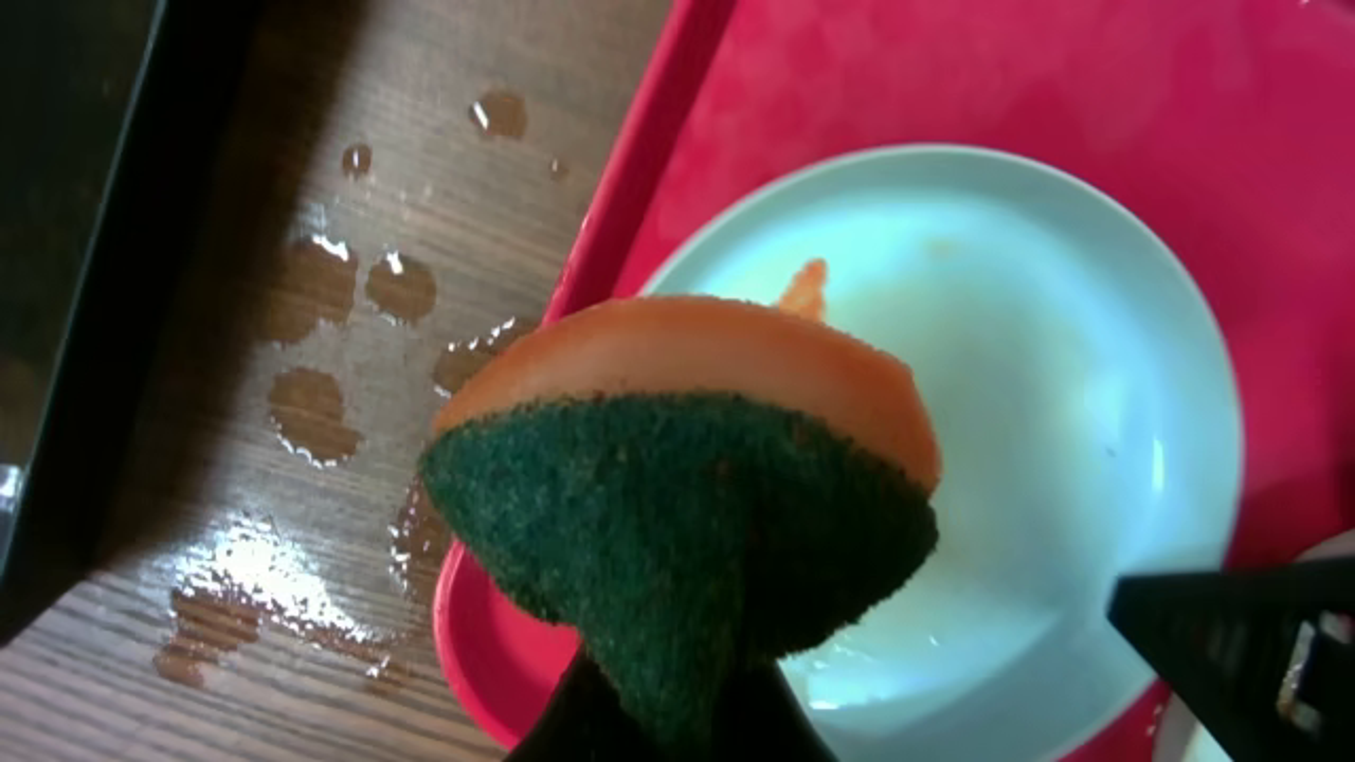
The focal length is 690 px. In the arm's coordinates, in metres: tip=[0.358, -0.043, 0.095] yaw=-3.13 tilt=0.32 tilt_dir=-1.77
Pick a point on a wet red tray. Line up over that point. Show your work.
Wet red tray: pixel (1178, 98)
Spot straight below the gripper: (673, 626)
Offset right in the picture ~ 0.148 m
Offset up in the picture ~ 0.101 m
Picture right, in the arm's axes = (cos(yaw), sin(yaw)) = (cos(-3.13), sin(-3.13)) = (-1.000, -0.012)
Picture up, in the arm's axes = (-sin(yaw), cos(yaw)) = (0.012, -1.000)
Move = offset right * picture right + offset up * picture up = 0.148 * (-1.000, -0.012) + 0.101 * (0.012, -1.000) = (-0.147, -0.103) m
Goal = tip + move = (0.358, -0.043) + (-0.147, -0.103) = (0.211, -0.146) m
Distance to move = sqrt((-0.147)**2 + (-0.103)**2) = 0.179 m
Already lined up (within 0.02 m)? 0.179 >= 0.02, so no
